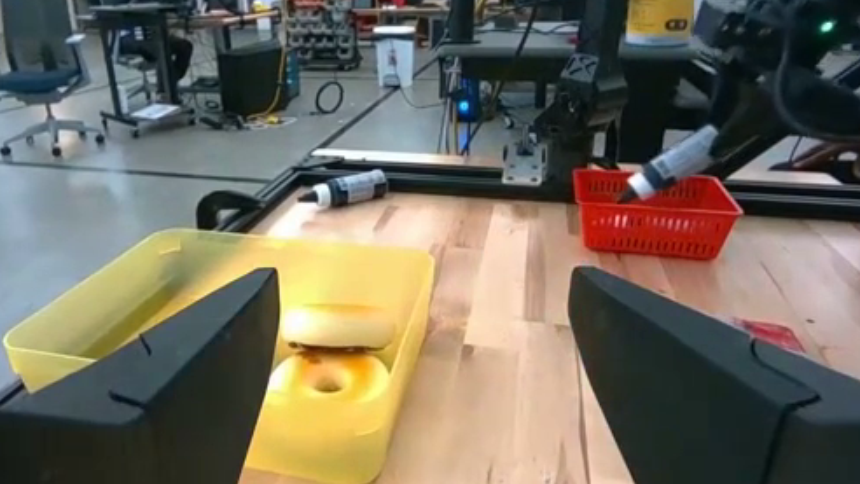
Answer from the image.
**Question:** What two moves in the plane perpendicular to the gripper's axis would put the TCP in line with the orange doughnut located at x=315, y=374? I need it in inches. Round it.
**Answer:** 2 to the left, 7 down

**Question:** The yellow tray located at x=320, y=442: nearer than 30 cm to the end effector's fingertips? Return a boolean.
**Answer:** true

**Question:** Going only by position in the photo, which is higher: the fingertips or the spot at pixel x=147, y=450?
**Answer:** the fingertips

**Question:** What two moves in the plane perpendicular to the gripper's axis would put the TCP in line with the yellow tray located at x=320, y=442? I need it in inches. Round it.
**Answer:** 2 to the left, 7 down

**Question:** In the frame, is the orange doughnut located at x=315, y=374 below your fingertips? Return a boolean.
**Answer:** true

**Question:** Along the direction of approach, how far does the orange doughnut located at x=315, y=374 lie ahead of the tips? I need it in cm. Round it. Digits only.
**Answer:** 21

